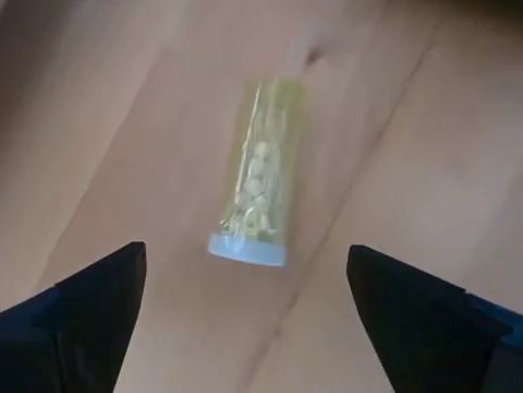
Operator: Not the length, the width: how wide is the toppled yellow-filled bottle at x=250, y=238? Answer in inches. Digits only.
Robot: 1.0
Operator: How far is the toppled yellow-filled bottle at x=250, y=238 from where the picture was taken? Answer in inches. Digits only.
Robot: 5.4
